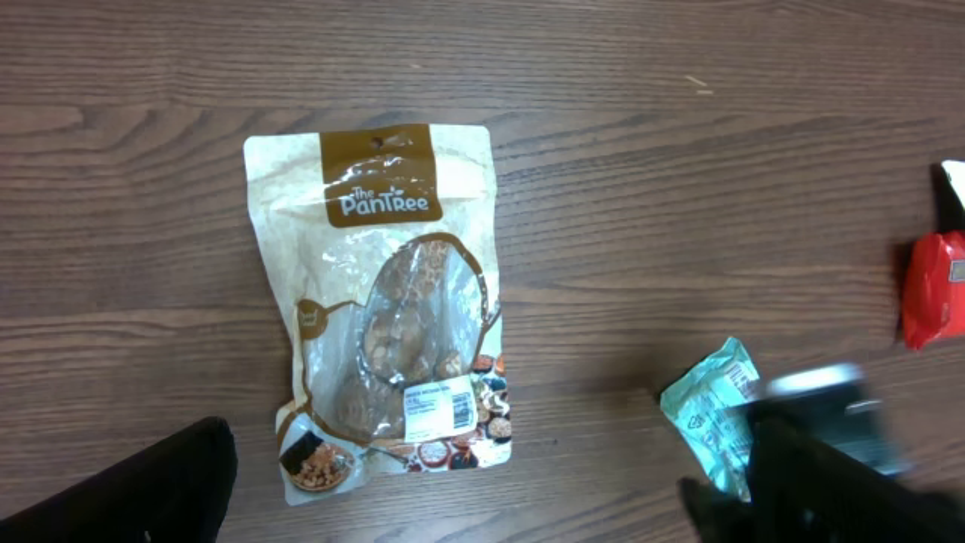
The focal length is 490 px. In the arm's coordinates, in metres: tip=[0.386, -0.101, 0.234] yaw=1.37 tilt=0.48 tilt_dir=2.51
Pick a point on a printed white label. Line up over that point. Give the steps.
Printed white label: pixel (441, 401)
Going straight down, the gripper lands at: (409, 317)
Gap right in the image ≈ 0.021 m
Gap up in the image ≈ -0.056 m
Image right, in the arm's axes = (cos(yaw), sin(yaw)) = (cos(1.37), sin(1.37)) = (0.199, 0.980)
Image up, in the arm's axes = (-sin(yaw), cos(yaw)) = (-0.980, 0.199)
Move = gap right × image right + gap up × image up = 0.021 × (0.199, 0.980) + (-0.056) × (-0.980, 0.199) = (0.059, 0.009) m
Goal = tip + move = (0.386, -0.101) + (0.059, 0.009) = (0.445, -0.092) m
Length of the move = √(0.059² + 0.009²) = 0.060 m
Lined up to begin with (within 0.02 m)? 0.060 ≥ 0.02, so no
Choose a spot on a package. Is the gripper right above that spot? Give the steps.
Package: pixel (373, 198)
Going straight down, the gripper lands at: (409, 317)
Gap right in the image ≈ -0.023 m
Gap up in the image ≈ 0.072 m
Image right, in the arm's axes = (cos(yaw), sin(yaw)) = (cos(1.37), sin(1.37)) = (0.199, 0.980)
Image up, in the arm's axes = (-sin(yaw), cos(yaw)) = (-0.980, 0.199)
Move = gap right × image right + gap up × image up = -0.023 × (0.199, 0.980) + 0.072 × (-0.980, 0.199) = (-0.075, -0.008) m
Goal = tip + move = (0.386, -0.101) + (-0.075, -0.008) = (0.311, -0.109) m
Length of the move = √((-0.075)² + (-0.008)²) = 0.075 m
Lined up (within 0.02 m)? 0.075 ≥ 0.02, so no
